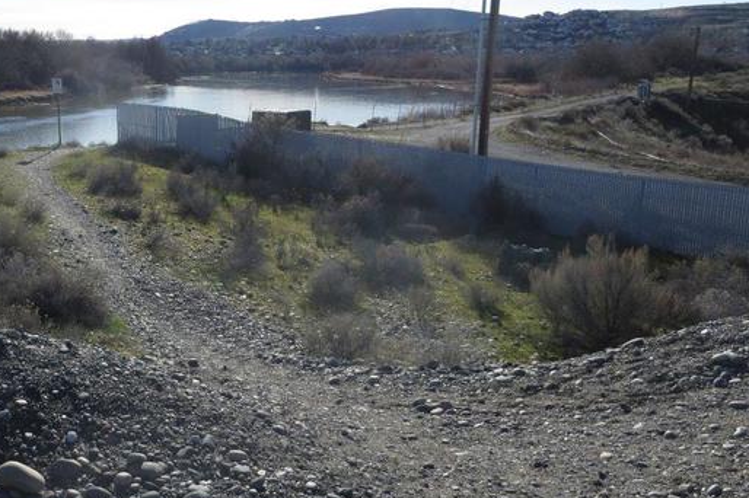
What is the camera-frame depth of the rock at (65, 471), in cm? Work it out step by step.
Edges: (44, 472), (85, 472)
Physical size across the view ≈ 26.0 cm
Size in the image = 85 - 44 = 41 px
Focal length ≈ 960 px
Distance from the camera = focal length * physical size / size in the image = 960 * 26.0 / 41 = 608.8 cm
